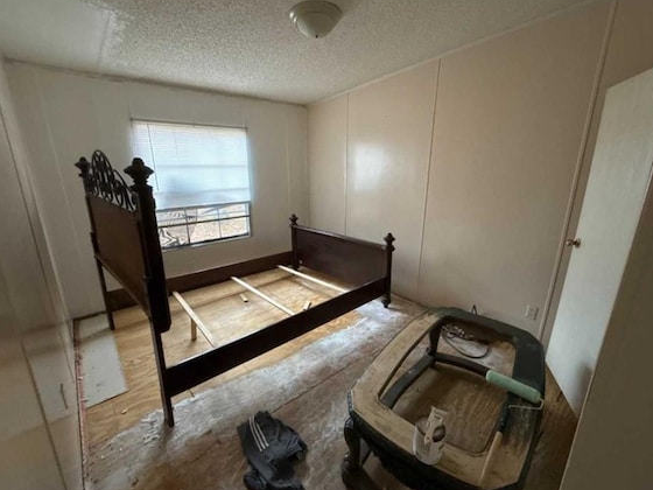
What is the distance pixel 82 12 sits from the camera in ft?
5.72

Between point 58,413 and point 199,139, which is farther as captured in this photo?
point 199,139

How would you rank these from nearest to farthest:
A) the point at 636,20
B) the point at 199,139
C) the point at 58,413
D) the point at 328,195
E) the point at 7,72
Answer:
1. the point at 58,413
2. the point at 636,20
3. the point at 7,72
4. the point at 199,139
5. the point at 328,195

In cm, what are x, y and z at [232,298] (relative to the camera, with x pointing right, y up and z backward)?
(-103, -59, -326)

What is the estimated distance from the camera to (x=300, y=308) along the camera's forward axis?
301cm

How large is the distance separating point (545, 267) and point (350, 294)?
154 cm

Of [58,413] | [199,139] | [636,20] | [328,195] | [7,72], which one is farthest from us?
[328,195]

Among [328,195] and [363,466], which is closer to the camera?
[363,466]

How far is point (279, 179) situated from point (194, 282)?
1823 mm

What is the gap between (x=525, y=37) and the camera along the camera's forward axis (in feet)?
6.30

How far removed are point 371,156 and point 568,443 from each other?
2.87 m

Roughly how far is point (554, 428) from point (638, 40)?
2.26m

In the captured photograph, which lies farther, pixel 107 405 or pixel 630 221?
pixel 107 405

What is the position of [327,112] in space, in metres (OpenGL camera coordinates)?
(0.02, 1.75, -3.77)

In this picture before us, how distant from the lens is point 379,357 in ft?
5.05

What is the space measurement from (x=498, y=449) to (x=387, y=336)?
4.77 feet

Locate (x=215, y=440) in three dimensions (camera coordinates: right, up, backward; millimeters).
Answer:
(-600, -1064, -1600)

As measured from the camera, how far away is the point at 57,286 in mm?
2475

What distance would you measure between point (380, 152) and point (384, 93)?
59 centimetres

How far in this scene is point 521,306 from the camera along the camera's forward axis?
7.34 feet

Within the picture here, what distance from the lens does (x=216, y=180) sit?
3.61m

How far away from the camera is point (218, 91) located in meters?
3.36

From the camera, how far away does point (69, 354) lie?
2.17 meters
